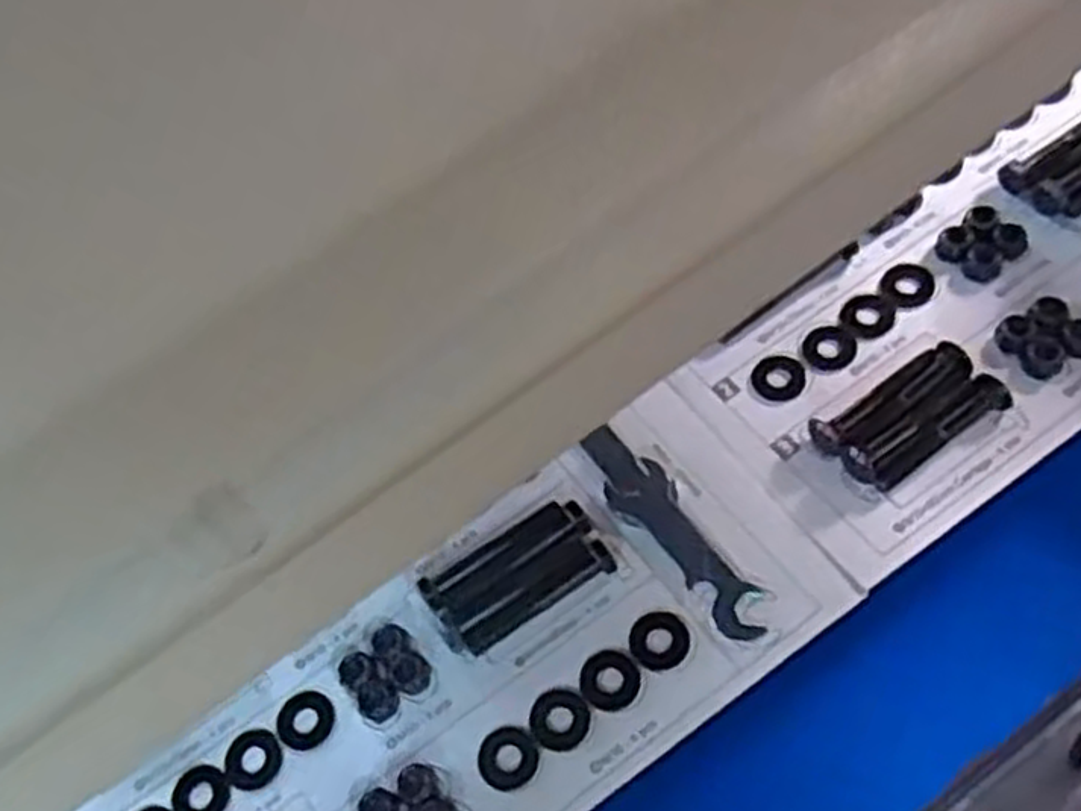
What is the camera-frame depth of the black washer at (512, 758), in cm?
43.5
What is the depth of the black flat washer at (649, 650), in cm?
44.8
